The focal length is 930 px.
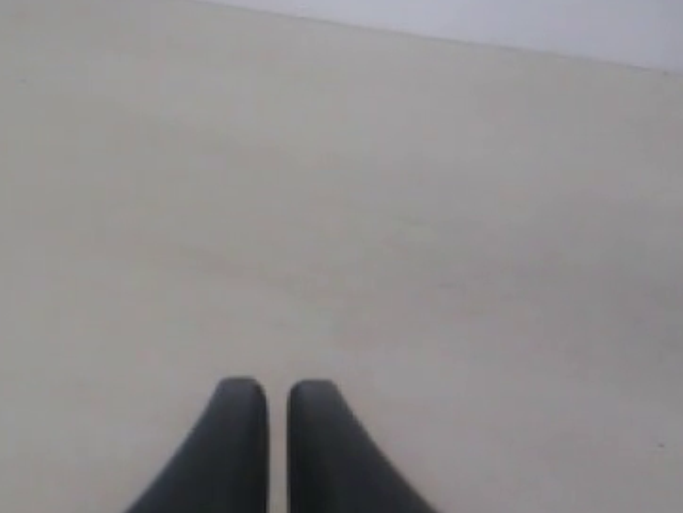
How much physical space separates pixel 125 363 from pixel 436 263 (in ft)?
0.51

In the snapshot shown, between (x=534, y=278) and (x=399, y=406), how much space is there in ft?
0.38

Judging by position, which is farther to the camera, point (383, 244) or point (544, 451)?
point (383, 244)

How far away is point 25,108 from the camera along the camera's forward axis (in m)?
0.48

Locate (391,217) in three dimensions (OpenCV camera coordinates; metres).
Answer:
(0.024, -0.019, 0.457)

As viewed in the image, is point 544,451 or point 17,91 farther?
point 17,91

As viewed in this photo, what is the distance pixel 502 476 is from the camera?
0.34 meters

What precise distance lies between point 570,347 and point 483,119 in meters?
0.20

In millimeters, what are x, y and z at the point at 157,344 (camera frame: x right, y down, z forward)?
(-72, 34, 359)

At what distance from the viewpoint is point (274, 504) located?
0.10 metres

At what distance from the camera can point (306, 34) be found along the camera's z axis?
0.61m

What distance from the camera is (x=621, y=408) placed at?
376 millimetres

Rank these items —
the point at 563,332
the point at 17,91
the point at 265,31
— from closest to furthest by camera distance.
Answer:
the point at 563,332
the point at 17,91
the point at 265,31

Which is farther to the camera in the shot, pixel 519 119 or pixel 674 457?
pixel 519 119

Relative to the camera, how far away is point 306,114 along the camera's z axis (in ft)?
1.73

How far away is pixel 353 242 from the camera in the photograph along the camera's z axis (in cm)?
43.5

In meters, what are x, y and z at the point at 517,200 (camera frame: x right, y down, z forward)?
(0.092, -0.029, 0.490)

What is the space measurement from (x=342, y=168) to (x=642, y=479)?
0.22 meters

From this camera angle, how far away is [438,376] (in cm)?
37.2

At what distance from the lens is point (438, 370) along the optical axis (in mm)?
374

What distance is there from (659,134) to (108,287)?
36.0 centimetres

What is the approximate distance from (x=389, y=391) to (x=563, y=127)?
0.27 metres

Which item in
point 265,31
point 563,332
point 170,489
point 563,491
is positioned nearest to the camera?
point 170,489
